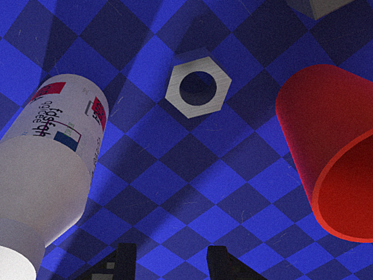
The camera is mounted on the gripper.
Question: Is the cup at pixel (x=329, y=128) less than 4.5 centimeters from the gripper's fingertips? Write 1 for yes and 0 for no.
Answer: 0

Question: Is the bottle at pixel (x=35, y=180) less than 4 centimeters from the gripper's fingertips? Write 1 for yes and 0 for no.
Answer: 0

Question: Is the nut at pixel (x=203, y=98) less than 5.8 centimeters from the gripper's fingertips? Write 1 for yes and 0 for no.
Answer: 0

